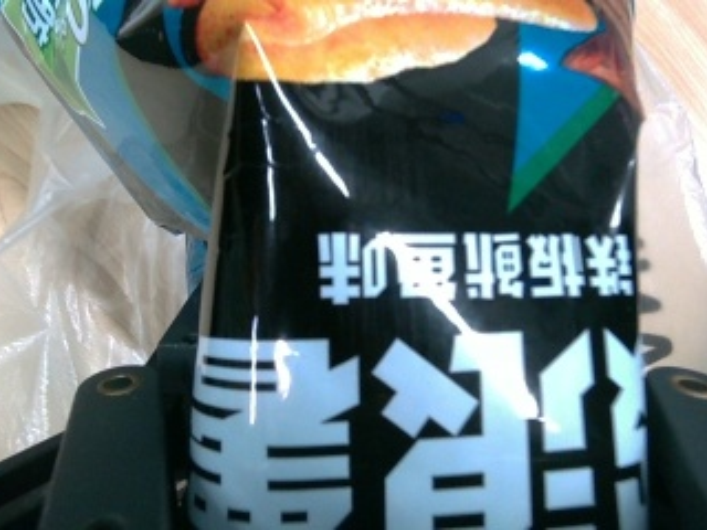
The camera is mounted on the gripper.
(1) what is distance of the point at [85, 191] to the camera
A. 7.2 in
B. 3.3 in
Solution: A
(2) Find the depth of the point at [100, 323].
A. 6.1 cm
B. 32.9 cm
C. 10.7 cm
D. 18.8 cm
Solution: D
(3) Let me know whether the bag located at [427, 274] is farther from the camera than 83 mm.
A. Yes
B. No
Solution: B
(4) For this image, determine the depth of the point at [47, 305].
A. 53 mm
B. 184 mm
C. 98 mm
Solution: B
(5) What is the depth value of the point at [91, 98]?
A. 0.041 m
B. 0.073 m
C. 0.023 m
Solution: B
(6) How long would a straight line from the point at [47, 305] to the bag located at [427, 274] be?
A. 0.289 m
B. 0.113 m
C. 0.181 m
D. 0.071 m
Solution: C
